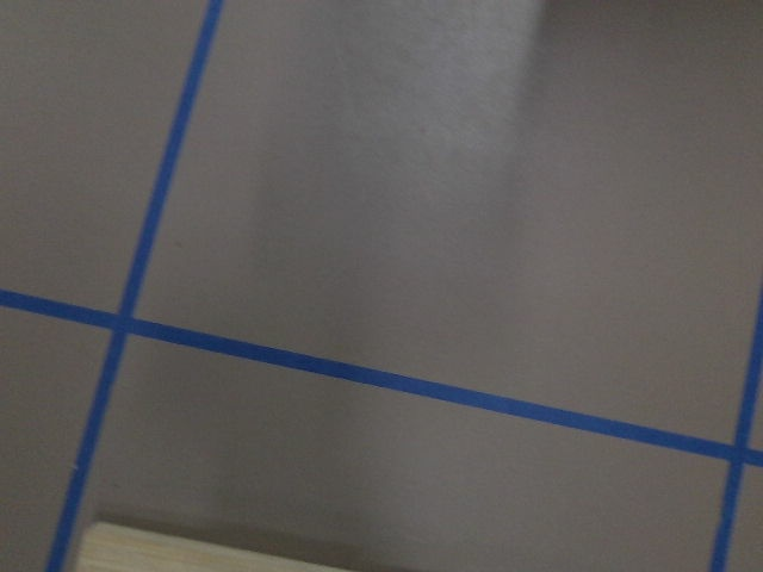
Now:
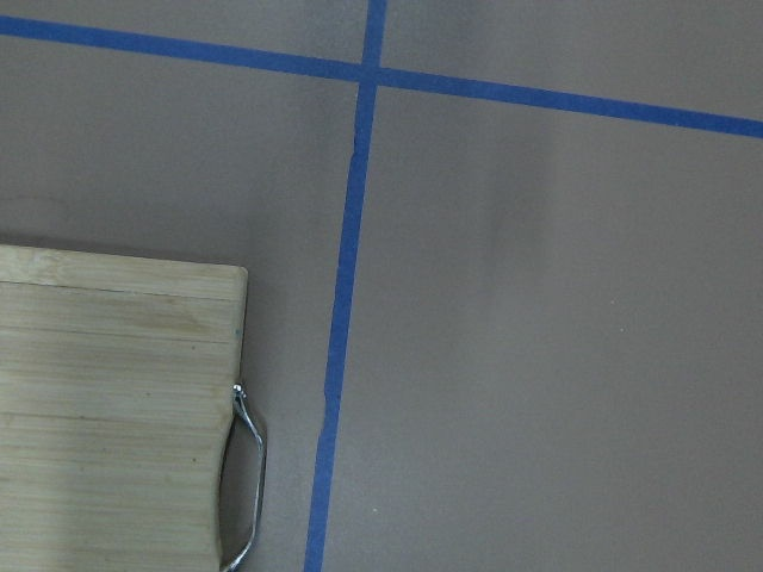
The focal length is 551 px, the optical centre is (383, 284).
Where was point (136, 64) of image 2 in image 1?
[543, 431]
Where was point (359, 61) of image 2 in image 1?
[731, 441]
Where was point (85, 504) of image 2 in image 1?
out of view
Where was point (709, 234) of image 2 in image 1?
out of view
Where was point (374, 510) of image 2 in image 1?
out of view
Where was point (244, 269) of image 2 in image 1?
out of view
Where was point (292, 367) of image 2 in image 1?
out of view
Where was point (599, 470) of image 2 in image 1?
out of view
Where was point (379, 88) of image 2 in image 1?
[747, 466]
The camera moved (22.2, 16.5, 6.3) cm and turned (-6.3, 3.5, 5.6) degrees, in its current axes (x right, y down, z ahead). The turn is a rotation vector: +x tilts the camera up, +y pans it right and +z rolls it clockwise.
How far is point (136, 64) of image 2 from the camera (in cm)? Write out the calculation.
In image 1: (543, 431)
Lens distortion: small
Without the rotation = (543, 431) rotated by (6.3, -3.5, -5.6) degrees = (514, 352)
Parallax in x = 514 - 136 = 378 px
Pixels from centre = 514 - 383 = 131 px
Depth = (focal length * move right - pixels from centre * move ahead) / parallax = (551 * 22.2 - 131 * 6.3) / 378 = (12232.2 - 825.3) / 378 = 11406.9 / 378 = 30.2 cm
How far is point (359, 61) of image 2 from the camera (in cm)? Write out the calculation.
In image 1: (731, 441)
Lens distortion: small
Without the rotation = (731, 441) rotated by (6.3, -3.5, -5.6) degrees = (689, 342)
Parallax in x = 689 - 359 = 330 px
Pixels from centre = 689 - 383 = 306 px
Depth = (focal length * move right - pixels from centre * move ahead) / parallax = (551 * 22.2 - 306 * 6.3) / 330 = (12232.2 - 1927.8) / 330 = 10304.4 / 330 = 31.2 cm
